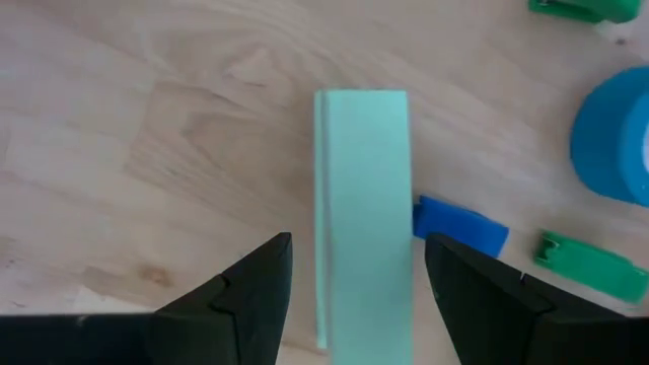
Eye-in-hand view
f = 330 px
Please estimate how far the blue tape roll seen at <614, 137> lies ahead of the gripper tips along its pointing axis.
38 mm.
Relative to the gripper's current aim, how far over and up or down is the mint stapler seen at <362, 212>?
Right 2 mm and up 9 mm.
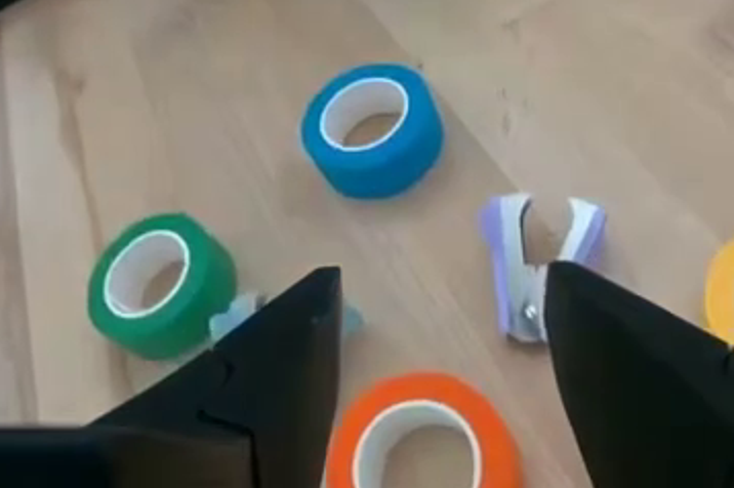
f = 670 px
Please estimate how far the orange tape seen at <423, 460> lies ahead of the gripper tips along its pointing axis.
89 mm.
